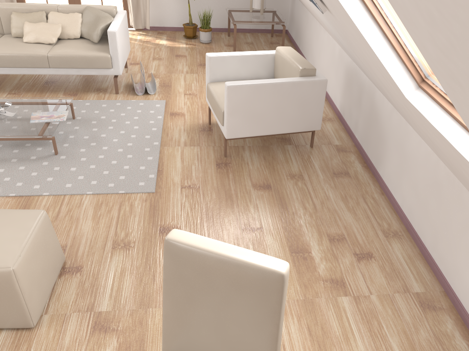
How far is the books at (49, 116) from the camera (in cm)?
364.6
